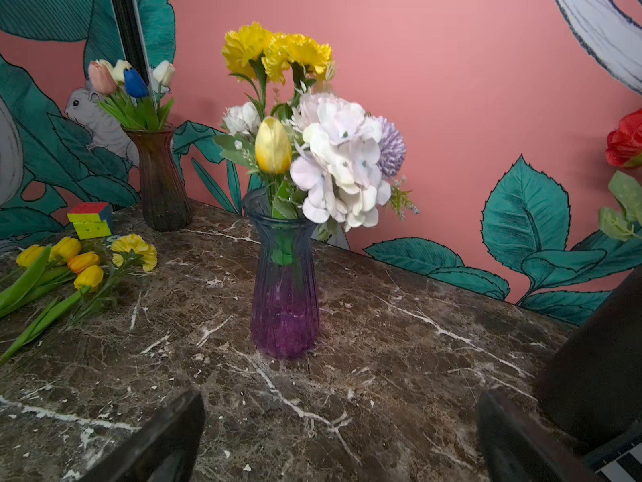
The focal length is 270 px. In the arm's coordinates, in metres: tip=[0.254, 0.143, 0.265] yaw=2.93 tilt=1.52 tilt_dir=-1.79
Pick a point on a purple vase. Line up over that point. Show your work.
Purple vase: pixel (284, 308)
Going straight down, the gripper lands: below the image
Gap right in the image ≈ -0.058 m
Gap up in the image ≈ 0.214 m
Image right, in the arm's axes = (cos(yaw), sin(yaw)) = (cos(2.93), sin(2.93)) = (-0.978, 0.210)
Image up, in the arm's axes = (-sin(yaw), cos(yaw)) = (-0.210, -0.978)
Move = gap right × image right + gap up × image up = -0.058 × (-0.978, 0.210) + 0.214 × (-0.210, -0.978) = (0.012, -0.221) m
Target = tip + move = (0.254, 0.143) + (0.012, -0.221) = (0.266, -0.078) m
Distance to move = √(0.012² + (-0.221)²) = 0.221 m
Lined up before moving (within 0.02 m)? 0.221 ≥ 0.02, so no
